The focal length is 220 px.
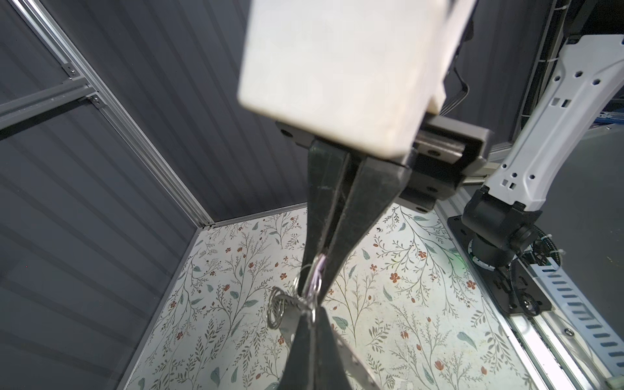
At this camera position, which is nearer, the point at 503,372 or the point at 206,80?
the point at 503,372

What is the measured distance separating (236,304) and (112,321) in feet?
0.878

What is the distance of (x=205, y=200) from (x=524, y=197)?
802 millimetres

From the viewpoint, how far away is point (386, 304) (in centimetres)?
41.4

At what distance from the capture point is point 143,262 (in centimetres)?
57.3

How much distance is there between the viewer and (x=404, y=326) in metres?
0.381

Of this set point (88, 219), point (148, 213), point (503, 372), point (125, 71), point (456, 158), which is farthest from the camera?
point (148, 213)

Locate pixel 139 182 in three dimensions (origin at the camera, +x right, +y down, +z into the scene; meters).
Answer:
(-0.477, -0.033, 0.604)

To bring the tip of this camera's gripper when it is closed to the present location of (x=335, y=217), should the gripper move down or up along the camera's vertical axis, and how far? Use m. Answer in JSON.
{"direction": "up", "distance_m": 0.040}

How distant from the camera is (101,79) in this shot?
0.523 meters

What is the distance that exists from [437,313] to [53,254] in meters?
0.710

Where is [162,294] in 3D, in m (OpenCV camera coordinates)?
(-0.417, 0.257, 0.608)

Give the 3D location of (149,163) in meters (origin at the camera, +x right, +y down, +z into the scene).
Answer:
(-0.473, -0.086, 0.636)

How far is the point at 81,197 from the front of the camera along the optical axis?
47.0 cm

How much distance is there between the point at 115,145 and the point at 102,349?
43.7 centimetres

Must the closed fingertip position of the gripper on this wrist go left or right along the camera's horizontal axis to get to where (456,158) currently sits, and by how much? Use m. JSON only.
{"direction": "right", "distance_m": 0.067}

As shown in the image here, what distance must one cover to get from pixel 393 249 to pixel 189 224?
25.91 inches

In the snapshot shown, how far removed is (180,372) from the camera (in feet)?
1.419

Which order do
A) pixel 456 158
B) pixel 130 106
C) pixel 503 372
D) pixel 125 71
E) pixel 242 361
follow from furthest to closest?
1. pixel 130 106
2. pixel 125 71
3. pixel 242 361
4. pixel 503 372
5. pixel 456 158

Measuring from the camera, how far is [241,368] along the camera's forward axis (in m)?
0.407

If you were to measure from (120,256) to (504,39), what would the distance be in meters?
0.987

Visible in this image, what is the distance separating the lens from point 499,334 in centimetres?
33.9

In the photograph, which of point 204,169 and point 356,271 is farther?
point 204,169

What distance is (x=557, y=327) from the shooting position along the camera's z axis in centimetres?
32.4

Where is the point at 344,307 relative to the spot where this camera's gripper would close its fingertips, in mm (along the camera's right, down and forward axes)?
(65, 157, 338)

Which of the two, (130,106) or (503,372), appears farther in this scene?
(130,106)

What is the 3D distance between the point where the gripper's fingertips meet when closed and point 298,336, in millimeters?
19
